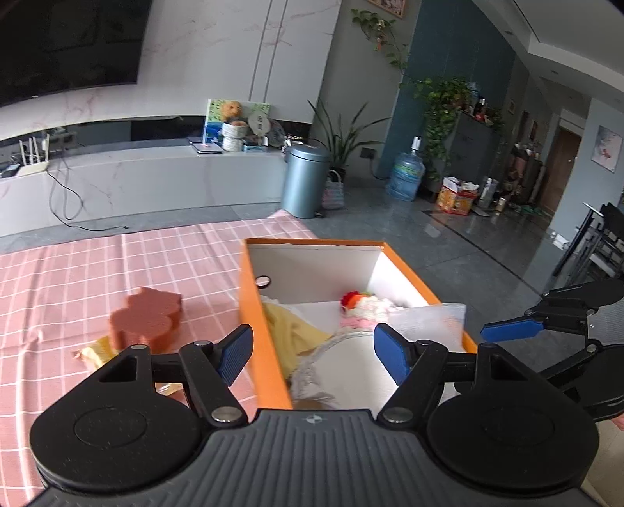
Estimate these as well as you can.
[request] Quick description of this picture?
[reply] A black gripper with blue-padded jaws faces a table with a pink checked cloth and a box of mixed items, in a living room with a wall-mounted TV, plants and a grey tiled floor.
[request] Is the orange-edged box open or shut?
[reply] The orange-edged box is open.
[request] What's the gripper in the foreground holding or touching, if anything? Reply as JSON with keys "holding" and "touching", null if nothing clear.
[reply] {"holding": null, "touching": null}
[request] Depth check: which is nearer the camera, pixel (130, 168) or the spot located at (98, 349)?
[reply] spot located at (98, 349)
[request] Which is the closer of the two, the orange sponge located at (148, 316) or pixel (210, 135)?
[reply] orange sponge located at (148, 316)
